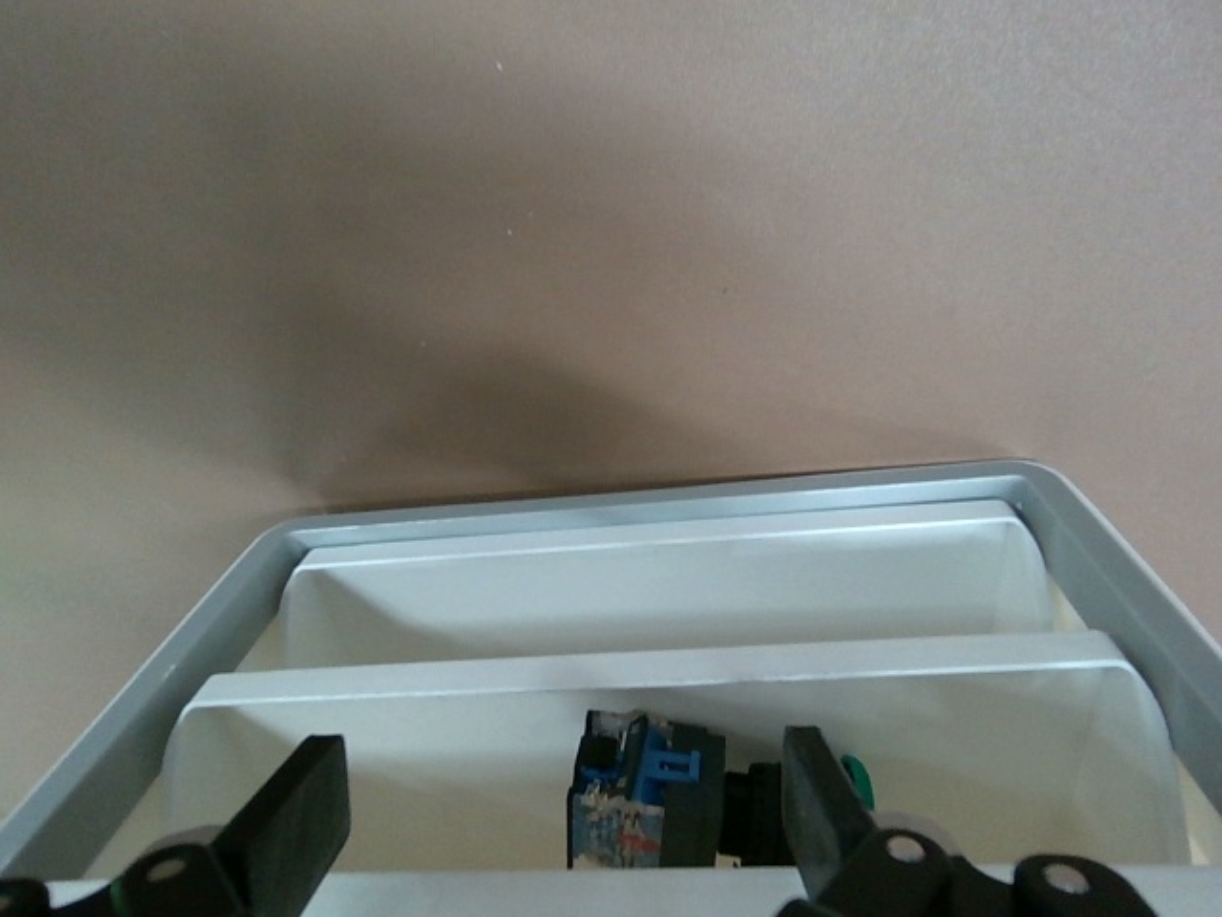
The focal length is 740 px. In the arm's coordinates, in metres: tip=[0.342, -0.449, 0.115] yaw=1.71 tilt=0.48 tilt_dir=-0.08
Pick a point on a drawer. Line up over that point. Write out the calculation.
Drawer: at (669, 660)
Where the gripper would land: (570, 746)
Error right in the image: about 0.020 m
Error up in the image: about -0.010 m, after correcting for the viewing angle (in raw pixels, the point is above the landing spot)
Image right, in the arm's axes = (cos(yaw), sin(yaw)) = (cos(1.71), sin(1.71)) = (-0.139, 0.990)
Image up, in the arm's axes = (-sin(yaw), cos(yaw)) = (-0.990, -0.139)
Move = error right * image right + error up * image up = 0.020 * (-0.139, 0.990) + (-0.010) * (-0.990, -0.139) = (0.007, 0.021) m
Target = tip + move = (0.342, -0.449) + (0.007, 0.021) = (0.349, -0.428) m
Distance to move = sqrt(0.007^2 + 0.021^2) = 0.022 m
Already lined up (within 0.02 m)? 0.022 >= 0.02, so no
